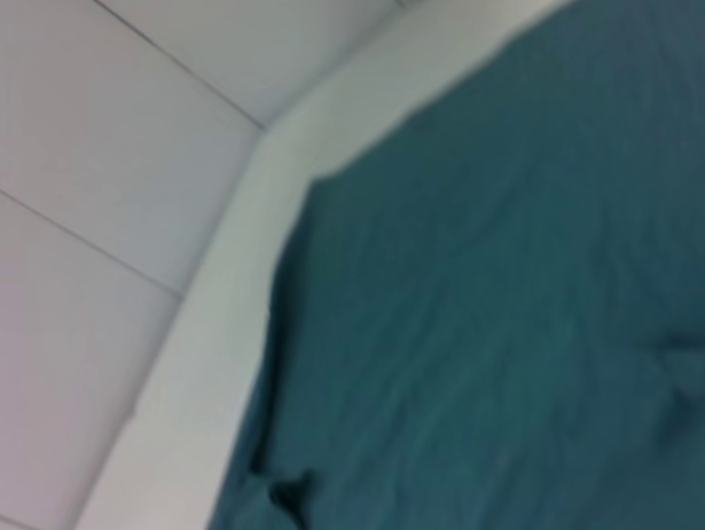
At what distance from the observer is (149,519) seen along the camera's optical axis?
0.713 m

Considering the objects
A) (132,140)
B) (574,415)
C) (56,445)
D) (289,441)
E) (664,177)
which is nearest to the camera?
(574,415)

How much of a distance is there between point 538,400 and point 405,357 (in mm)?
140

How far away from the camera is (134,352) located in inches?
40.39

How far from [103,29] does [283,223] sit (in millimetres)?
505

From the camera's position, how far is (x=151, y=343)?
1047 millimetres

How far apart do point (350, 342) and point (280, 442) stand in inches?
3.87

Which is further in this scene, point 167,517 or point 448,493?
point 167,517

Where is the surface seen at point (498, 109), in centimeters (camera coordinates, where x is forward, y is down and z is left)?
(60.1, -13.4, -12.6)

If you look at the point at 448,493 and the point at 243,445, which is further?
the point at 243,445

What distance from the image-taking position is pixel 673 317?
0.330 meters

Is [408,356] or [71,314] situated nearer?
[408,356]

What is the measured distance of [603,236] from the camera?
40.3 cm

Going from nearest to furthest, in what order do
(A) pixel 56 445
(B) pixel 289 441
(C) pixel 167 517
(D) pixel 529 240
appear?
(D) pixel 529 240 < (B) pixel 289 441 < (C) pixel 167 517 < (A) pixel 56 445

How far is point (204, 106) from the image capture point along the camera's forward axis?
48.61 inches

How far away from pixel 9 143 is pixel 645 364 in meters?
0.930

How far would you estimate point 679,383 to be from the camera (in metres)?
0.305

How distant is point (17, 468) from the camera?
0.888 meters

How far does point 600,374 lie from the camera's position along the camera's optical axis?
0.344 meters

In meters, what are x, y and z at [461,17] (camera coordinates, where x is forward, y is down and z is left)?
(0.808, -0.285, -0.126)

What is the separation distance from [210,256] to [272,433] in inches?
22.02

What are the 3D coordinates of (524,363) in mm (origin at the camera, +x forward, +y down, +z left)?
(393, 55, -97)

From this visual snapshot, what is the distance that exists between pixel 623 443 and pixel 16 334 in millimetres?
835
